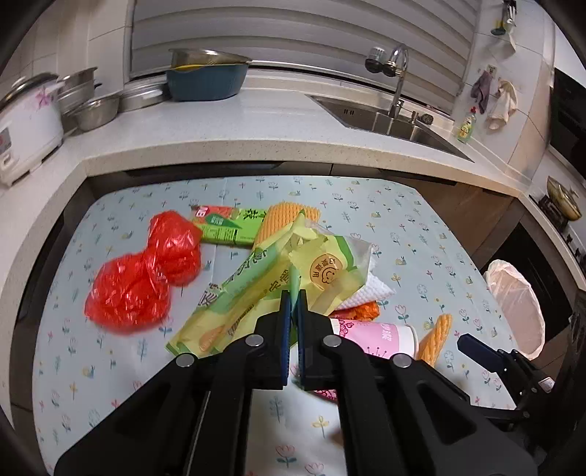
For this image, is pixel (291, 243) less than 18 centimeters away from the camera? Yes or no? yes
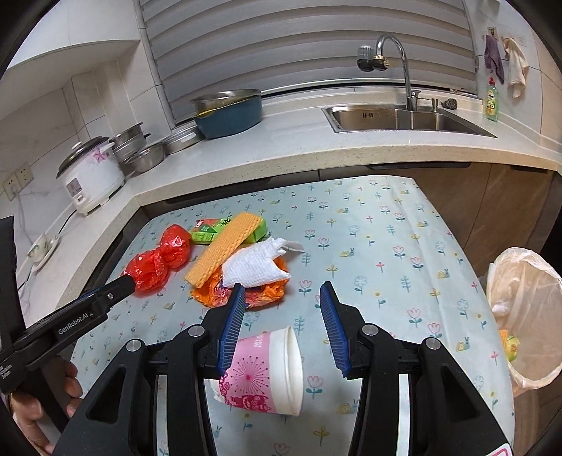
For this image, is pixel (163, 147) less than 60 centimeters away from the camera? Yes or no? no
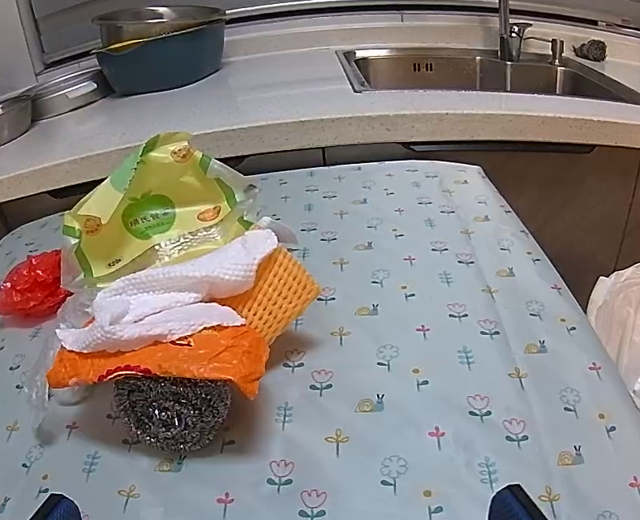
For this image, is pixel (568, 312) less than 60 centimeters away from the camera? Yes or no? yes
